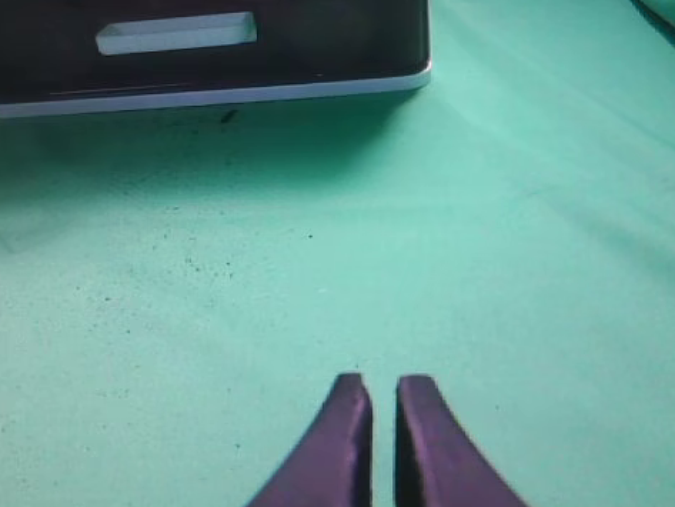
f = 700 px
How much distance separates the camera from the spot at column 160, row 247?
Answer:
About 38.3cm.
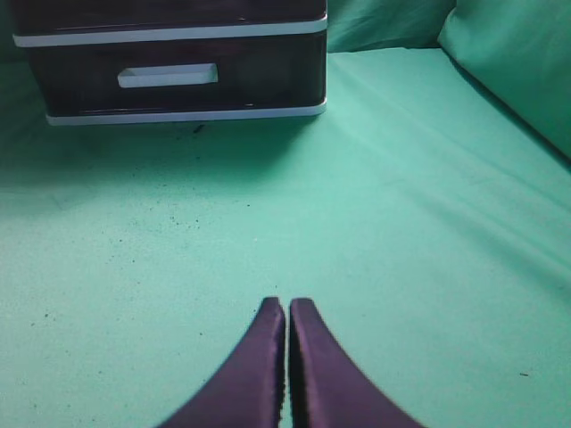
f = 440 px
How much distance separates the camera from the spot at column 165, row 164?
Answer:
About 43.1cm.
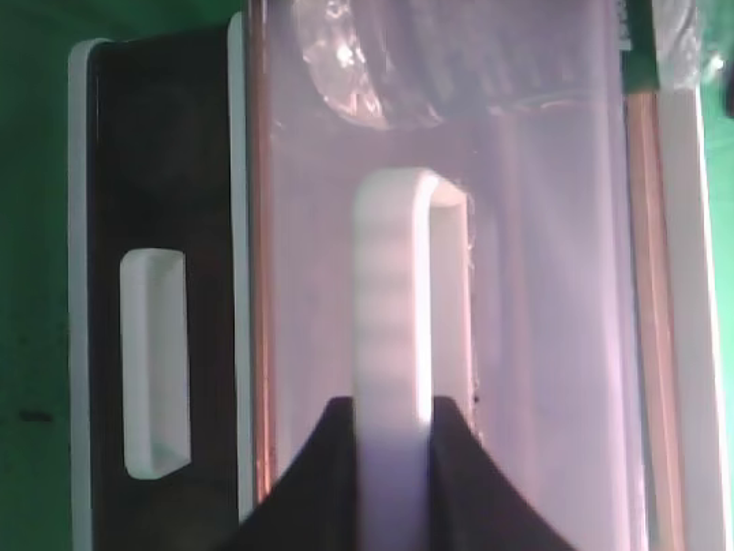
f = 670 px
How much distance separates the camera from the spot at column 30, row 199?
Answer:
About 32.4cm.
